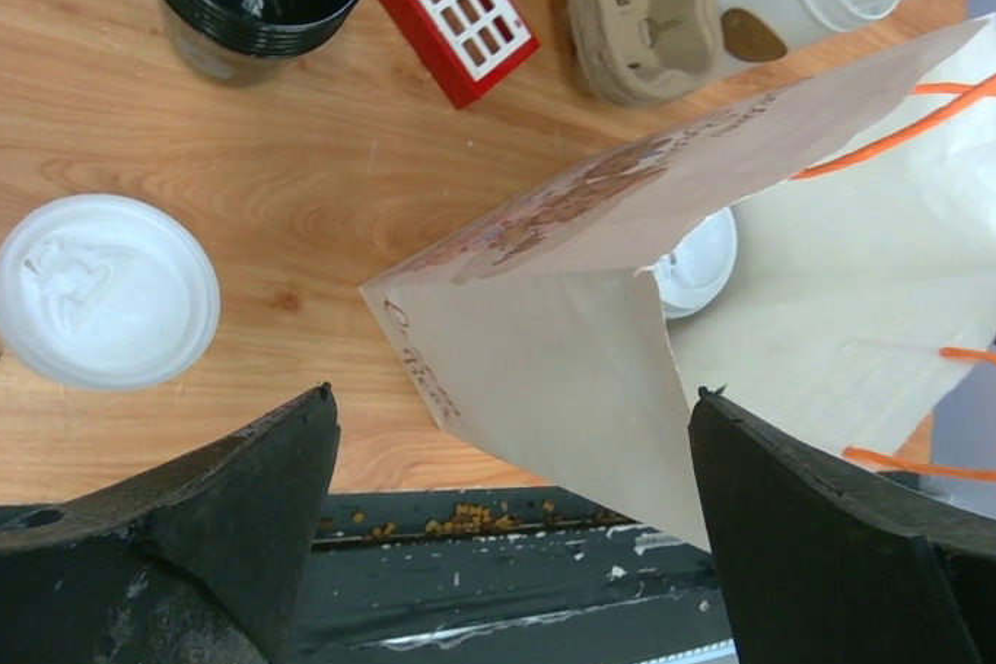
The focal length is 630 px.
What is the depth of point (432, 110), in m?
0.415
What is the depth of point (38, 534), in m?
0.067
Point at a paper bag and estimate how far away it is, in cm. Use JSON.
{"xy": [891, 247], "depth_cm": 32.5}
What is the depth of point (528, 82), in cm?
45.2
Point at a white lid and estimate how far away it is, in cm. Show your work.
Position in the image: (101, 279)
Opposite edges: (103, 194), (103, 388)
Size in pixels = 388 − 194 = 194 px
Physical size ≈ 9.1 cm
Depth = focal length × physical size / size in pixels = 630 × 9.1 / 194 = 29.6 cm
